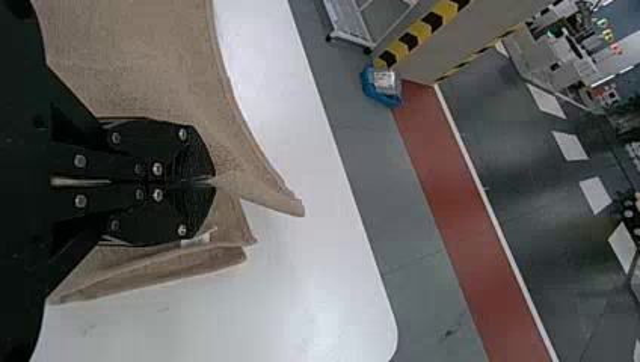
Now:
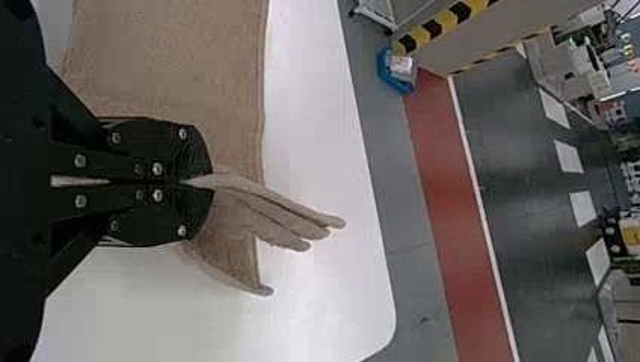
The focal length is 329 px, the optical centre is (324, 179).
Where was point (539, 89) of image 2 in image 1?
[527, 84]
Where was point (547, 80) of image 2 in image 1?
[533, 74]
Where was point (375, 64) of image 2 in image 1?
[358, 82]
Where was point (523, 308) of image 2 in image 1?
[551, 306]
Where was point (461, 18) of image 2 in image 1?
[434, 27]
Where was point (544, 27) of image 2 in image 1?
[518, 23]
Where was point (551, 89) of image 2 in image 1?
[539, 82]
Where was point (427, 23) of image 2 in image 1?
[403, 36]
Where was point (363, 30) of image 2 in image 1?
[342, 53]
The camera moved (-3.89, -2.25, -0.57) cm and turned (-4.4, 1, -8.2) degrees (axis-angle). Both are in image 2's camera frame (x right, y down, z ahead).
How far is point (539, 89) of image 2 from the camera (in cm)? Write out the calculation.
In image 1: (527, 84)
Lens distortion: small
Without the rotation = (527, 84) rotated by (4.4, -1, 8.2) degrees = (537, 87)
Disparity in x = 537 - 539 = -2 px, too small to triangulate
Estimated depth ≈ 578.6 cm
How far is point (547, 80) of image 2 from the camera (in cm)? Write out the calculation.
In image 1: (533, 74)
Lens distortion: small
Without the rotation = (533, 74) rotated by (4.4, -1, 8.2) degrees = (545, 78)
Disparity in x = 545 - 547 = -2 px, too small to triangulate
Estimated depth ≈ 612.8 cm
